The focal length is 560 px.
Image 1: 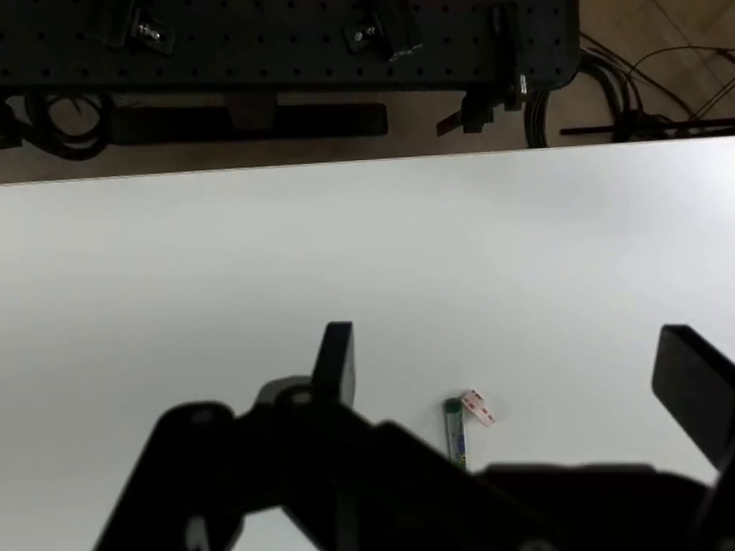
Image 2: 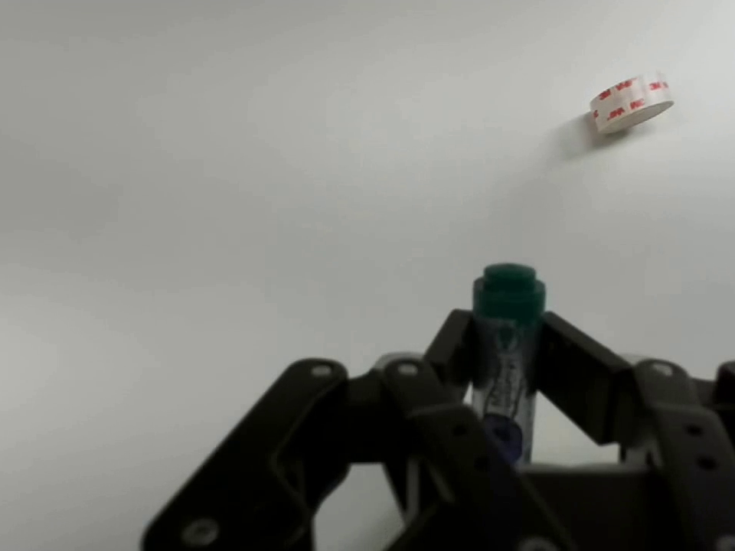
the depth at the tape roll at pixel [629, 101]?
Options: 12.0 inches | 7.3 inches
12.0 inches
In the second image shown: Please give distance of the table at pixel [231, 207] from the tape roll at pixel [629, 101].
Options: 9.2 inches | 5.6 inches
9.2 inches
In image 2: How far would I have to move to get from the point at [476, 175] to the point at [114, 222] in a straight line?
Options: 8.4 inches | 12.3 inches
8.4 inches
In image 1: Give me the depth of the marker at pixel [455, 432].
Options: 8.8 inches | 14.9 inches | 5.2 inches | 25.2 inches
25.2 inches
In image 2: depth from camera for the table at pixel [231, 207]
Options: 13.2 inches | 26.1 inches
13.2 inches
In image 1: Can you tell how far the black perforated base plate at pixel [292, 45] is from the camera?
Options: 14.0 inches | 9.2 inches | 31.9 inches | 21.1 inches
21.1 inches
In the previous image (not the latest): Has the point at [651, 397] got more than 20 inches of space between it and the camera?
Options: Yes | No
Yes
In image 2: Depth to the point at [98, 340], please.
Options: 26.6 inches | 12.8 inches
12.8 inches
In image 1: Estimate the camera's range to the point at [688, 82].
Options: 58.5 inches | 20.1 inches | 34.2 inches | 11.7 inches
58.5 inches
